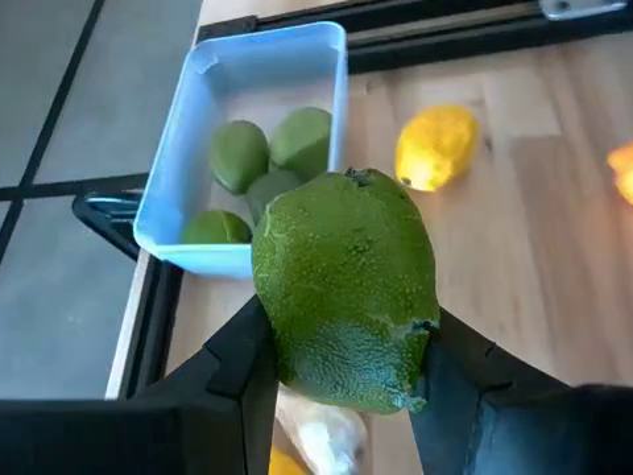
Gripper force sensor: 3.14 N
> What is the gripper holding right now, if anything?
It is holding a green citrus fruit that looks like a lime.
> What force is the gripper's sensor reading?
3.14 N
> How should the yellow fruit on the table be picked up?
Gently, without squeezing too hard.
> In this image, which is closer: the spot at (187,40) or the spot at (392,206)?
The spot at (392,206) sits closer.
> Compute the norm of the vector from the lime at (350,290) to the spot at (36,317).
~1.653 m
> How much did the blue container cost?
I can't tell the price of the container from a photo.
